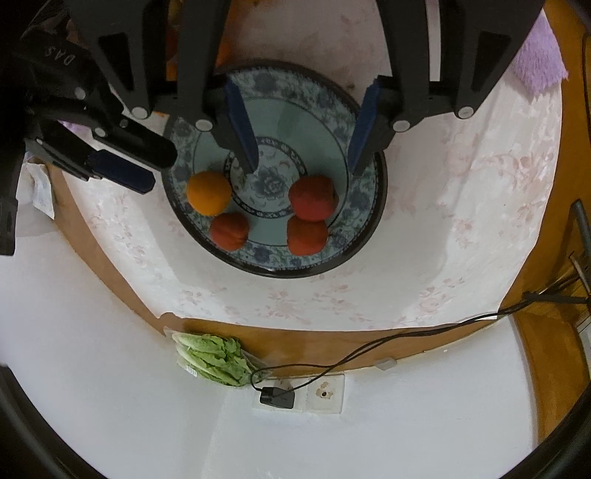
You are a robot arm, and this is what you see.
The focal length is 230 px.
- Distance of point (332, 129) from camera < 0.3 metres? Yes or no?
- yes
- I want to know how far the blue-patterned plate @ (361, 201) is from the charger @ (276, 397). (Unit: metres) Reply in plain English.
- It's about 0.431 metres.
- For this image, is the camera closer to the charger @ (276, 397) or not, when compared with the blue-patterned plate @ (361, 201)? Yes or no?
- no
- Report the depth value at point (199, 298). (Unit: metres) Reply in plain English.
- Somewhere near 0.295 metres.
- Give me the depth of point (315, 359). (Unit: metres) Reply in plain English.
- That's 0.365 metres.
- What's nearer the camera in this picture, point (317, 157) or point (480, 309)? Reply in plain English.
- Point (317, 157).
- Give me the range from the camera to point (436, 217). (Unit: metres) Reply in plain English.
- Depth: 0.162 metres.
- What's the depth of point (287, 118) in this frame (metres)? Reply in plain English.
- 0.136 metres or so.
